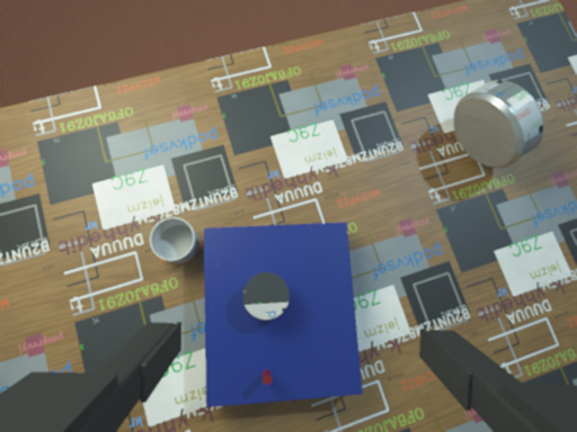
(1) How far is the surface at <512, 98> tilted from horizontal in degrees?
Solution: 15°
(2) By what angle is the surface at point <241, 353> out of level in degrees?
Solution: 0°
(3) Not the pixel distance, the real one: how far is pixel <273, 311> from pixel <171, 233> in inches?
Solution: 5 inches
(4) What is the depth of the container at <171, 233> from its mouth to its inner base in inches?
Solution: 1 inch
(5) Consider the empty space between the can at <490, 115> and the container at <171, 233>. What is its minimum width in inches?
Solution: 12 inches
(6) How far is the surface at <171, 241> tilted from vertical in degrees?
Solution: 90°
